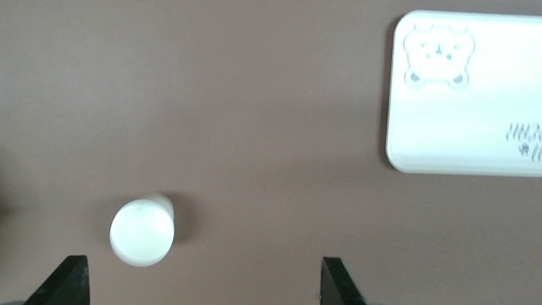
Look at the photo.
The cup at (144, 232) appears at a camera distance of 0.49 m.
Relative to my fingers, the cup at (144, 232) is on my left.
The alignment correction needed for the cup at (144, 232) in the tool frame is 0.10 m left and 0.09 m down.
